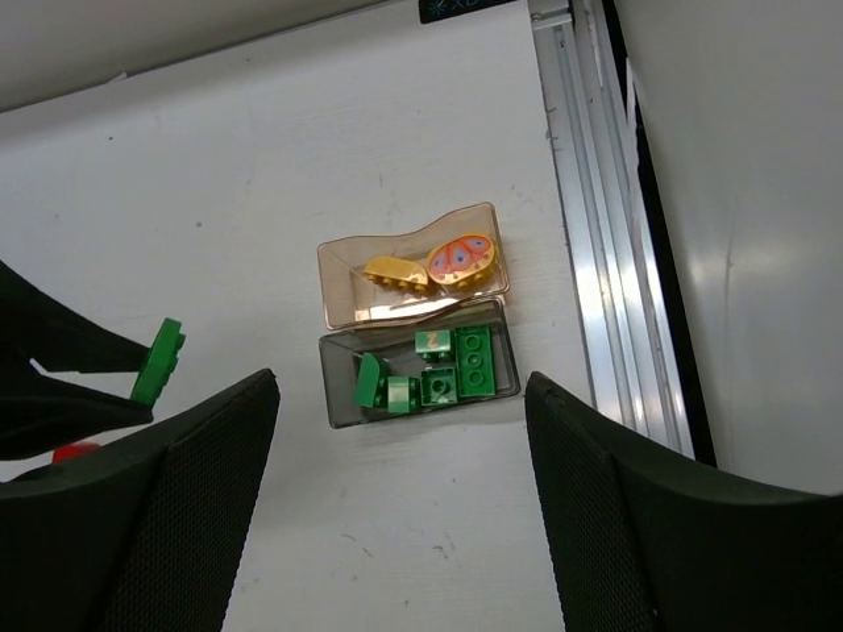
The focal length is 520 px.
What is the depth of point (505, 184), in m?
0.501
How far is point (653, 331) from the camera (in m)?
0.476
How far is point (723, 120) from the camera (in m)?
0.337
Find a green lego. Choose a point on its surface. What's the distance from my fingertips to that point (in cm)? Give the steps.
Where the fingertips would meet: at (399, 381), depth ≈ 14.9 cm
Green lego: at (162, 358), depth ≈ 28.6 cm
Forward = object depth - fingertip depth = 28.6 - 14.9 = 13.7 cm
Right of the fingertips ≈ -13.8 cm
Down from the fingertips ≈ 0.3 cm
Distance = sqrt(forward^2 + right^2 + down^2) = sqrt(13.7^2 + (-13.8)^2 + 0.3^2) = 19.4 cm
